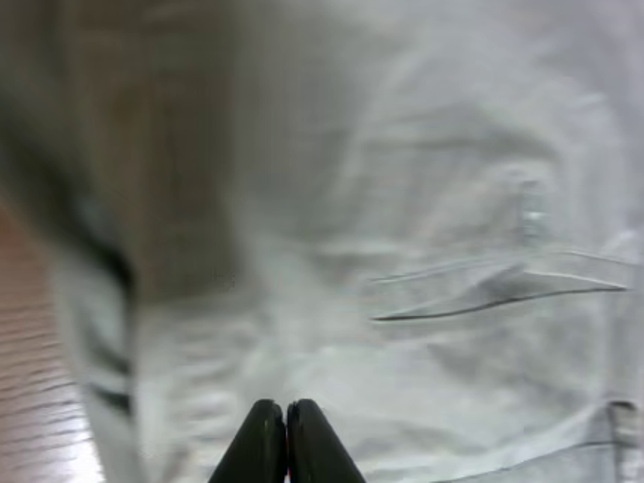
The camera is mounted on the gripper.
- the surface at 539,205 vs the surface at 282,370 closest: surface at 282,370
- the surface at 352,259 vs the surface at 214,5 closest: surface at 214,5
- depth at the surface at 41,239 (millimetres): 134
- the surface at 193,20 ↔ the surface at 101,230 distance (millimetres): 64
- the surface at 193,20 depth estimate (millimetres): 133
